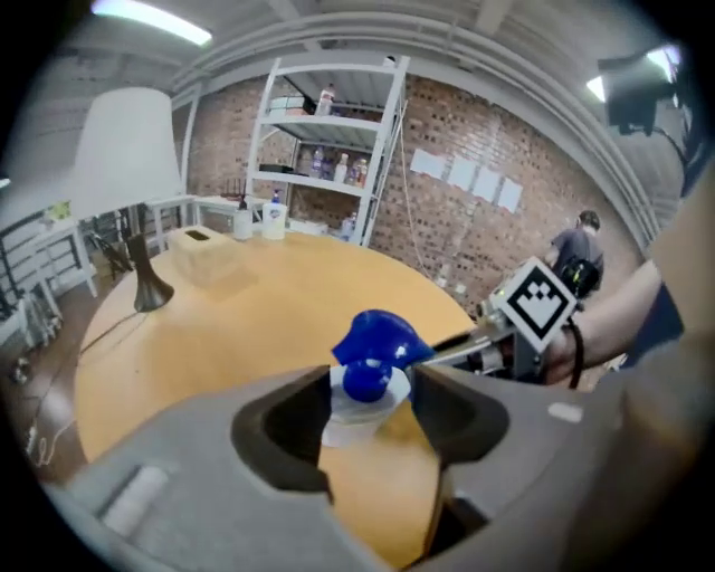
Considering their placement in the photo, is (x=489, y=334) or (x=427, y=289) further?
(x=427, y=289)

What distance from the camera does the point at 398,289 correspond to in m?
0.504

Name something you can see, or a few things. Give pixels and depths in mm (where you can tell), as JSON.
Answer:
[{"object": "soap dispenser", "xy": [372, 346]}, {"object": "white metal shelf", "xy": [330, 140], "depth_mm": 1229}]

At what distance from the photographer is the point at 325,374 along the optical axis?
8.2 cm

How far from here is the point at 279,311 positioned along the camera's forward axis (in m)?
0.304

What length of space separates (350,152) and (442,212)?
1012mm

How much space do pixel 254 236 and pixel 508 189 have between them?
2.005 m

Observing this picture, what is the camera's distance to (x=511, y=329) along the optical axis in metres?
0.122

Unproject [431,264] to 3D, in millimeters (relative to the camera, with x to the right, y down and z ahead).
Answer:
(666, -187, 1613)

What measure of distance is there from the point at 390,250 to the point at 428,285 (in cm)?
109.3

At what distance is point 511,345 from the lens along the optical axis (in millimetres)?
121

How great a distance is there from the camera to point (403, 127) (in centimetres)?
113.7

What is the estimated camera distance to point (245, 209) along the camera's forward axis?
50.2cm

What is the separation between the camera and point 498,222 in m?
1.316

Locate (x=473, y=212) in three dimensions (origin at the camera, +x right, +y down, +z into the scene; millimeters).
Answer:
(997, -649, 1336)

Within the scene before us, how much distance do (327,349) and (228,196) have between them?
1.968 meters

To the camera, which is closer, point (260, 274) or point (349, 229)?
point (260, 274)

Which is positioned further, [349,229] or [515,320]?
[349,229]
